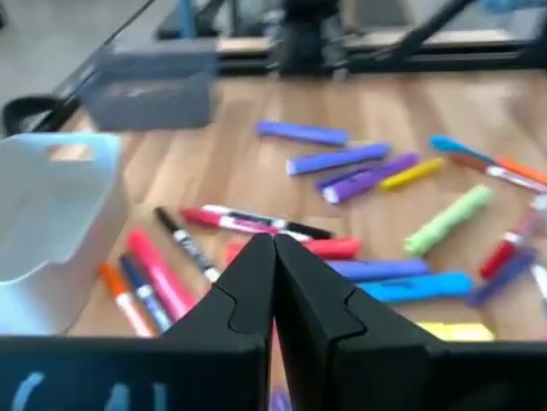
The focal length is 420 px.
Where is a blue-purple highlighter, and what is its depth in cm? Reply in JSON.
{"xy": [304, 165], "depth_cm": 47.6}
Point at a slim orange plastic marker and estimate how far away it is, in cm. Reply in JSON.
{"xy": [524, 171], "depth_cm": 43.8}
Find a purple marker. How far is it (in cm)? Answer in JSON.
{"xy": [358, 184], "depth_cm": 44.1}
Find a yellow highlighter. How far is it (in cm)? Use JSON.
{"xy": [426, 167], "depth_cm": 45.7}
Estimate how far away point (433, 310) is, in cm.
32.7
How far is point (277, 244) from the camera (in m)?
0.098
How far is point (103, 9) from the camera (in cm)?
411.5
